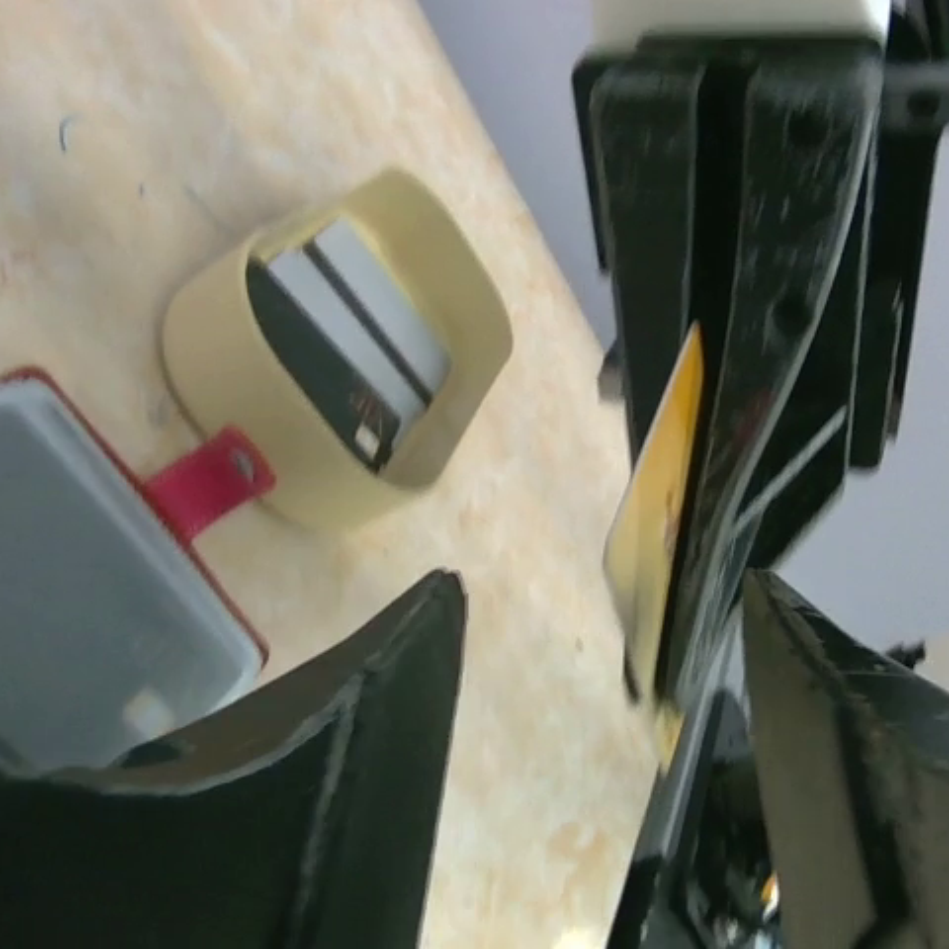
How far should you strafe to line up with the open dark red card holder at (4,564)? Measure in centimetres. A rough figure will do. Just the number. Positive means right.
-13
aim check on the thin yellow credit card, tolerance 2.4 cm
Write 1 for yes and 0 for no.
1
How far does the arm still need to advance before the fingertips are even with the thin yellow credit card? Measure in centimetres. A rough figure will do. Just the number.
2
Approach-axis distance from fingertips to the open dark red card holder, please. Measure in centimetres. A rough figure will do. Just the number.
2
